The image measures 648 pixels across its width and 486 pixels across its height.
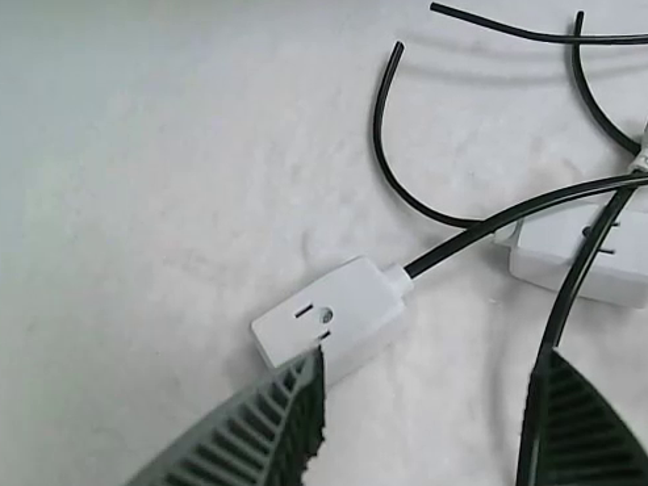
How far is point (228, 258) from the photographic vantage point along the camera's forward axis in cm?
21.3

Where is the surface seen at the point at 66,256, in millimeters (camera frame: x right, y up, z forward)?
(-93, -5, 221)

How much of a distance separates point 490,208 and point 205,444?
0.476 ft

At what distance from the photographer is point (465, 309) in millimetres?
193

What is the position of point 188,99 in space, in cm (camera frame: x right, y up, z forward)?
(-5.5, 5.9, 24.7)

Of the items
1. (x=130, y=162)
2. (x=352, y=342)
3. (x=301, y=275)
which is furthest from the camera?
(x=130, y=162)

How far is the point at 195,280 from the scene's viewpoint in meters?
0.210

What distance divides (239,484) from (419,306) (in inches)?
4.56

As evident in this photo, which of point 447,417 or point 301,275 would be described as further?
point 301,275

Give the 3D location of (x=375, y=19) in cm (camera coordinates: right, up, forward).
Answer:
(2.2, 9.5, 25.4)

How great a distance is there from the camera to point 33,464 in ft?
0.618

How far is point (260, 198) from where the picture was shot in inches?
8.74

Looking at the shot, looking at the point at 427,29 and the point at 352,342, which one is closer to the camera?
the point at 352,342

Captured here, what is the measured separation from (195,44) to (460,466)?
0.648ft

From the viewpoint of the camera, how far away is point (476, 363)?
184mm

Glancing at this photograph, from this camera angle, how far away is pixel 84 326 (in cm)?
20.7

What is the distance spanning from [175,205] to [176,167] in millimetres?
17

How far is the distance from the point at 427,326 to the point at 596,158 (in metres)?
0.089

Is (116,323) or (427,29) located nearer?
(116,323)

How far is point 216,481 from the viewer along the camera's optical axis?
89 mm

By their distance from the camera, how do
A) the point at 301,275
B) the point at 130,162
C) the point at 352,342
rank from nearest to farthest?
1. the point at 352,342
2. the point at 301,275
3. the point at 130,162

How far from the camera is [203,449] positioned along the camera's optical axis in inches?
3.67
